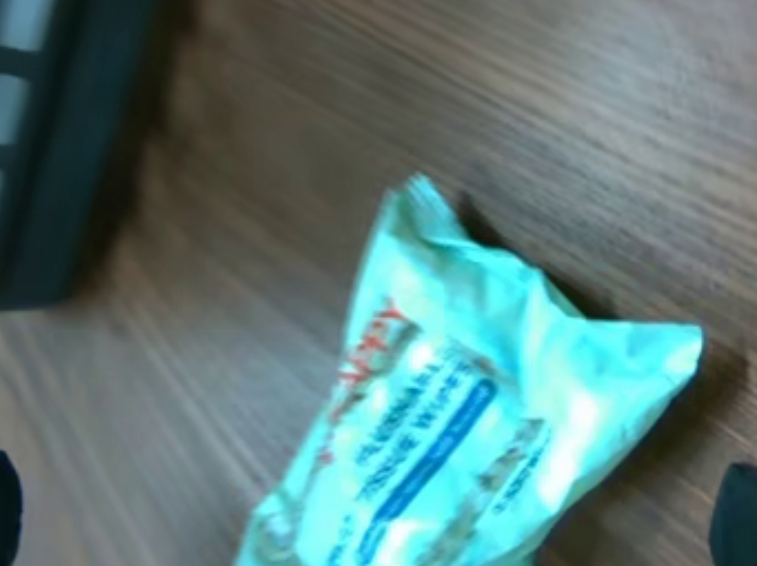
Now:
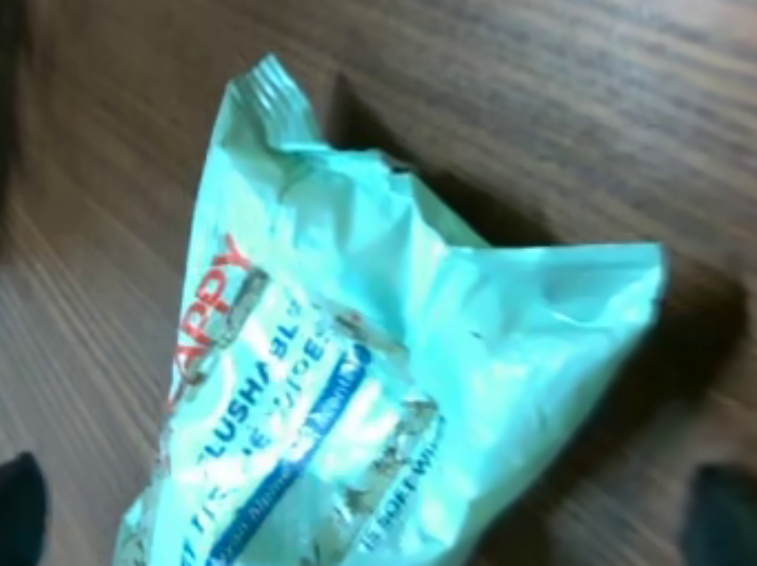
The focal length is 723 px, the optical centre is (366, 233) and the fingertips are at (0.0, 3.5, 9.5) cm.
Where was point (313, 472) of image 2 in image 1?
[452, 464]
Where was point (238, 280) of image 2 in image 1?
[397, 330]
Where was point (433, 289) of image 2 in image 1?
[545, 345]
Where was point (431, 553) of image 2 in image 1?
[541, 517]
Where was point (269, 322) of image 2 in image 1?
[419, 361]
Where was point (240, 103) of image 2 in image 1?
[400, 206]
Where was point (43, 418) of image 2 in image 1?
[119, 443]
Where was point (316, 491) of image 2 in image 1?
[455, 476]
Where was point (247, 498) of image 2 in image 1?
[399, 481]
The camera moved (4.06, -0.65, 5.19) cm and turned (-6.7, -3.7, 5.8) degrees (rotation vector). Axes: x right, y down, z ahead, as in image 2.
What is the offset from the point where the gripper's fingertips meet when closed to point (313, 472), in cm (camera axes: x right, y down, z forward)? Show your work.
Same point in image 1: (452, 464)
Lens distortion: small
Without the rotation = (452, 464) rotated by (6.7, 3.7, -5.8) degrees = (515, 364)
Parallax in x = 515 - 313 = 202 px
Pixels from centre = 515 - 366 = 149 px
Depth = (focal length × move right - pixels from centre × move ahead) / parallax = (723 × 4.06 - 149 × 5.19) / 202 = (2935.38 - 773.31) / 202 = 2162.07 / 202 = 10.7 cm
Right of the camera = (x - centre x) × depth / focal length = (313 - 366) × 10.7 / 723 = -0.8 cm
Down from the camera = (y - centre y) × depth / focal length = (472 - 233) × 10.7 / 723 = 3.5 cm
From the fingertips = (right, down, depth) - fingertips = (-0.8, 3.5, 10.7) - (0.0, 3.5, 9.5) = (-0.8, 0.0, 1.2) cm
Between the fingers? maybe
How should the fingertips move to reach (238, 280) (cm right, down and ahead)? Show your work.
Same point in image 1: (397, 330)
Lens distortion: small
Without the rotation = (397, 330) rotated by (6.7, 3.7, -5.8) degrees = (449, 239)
Parallax in x = 449 - 238 = 211 px
Pixels from centre = 449 - 366 = 83 px
Depth = (focal length × move right - pixels from centre × move ahead) / parallax = (723 × 4.06 - 83 × 5.19) / 211 = (2935.38 - 430.77) / 211 = 2504.61 / 211 = 11.9 cm
Right of the camera = (x - centre x) × depth / focal length = (238 - 366) × 11.9 / 723 = -2.1 cm
Down from the camera = (y - centre y) × depth / focal length = (280 - 233) × 11.9 / 723 = 0.8 cm
From the fingertips = (right, down, depth) - fingertips = (-2.1, 0.8, 11.9) - (0.0, 3.5, 9.5) = (-2.1, -2.7, 2.4) cm
Between the fingers? no
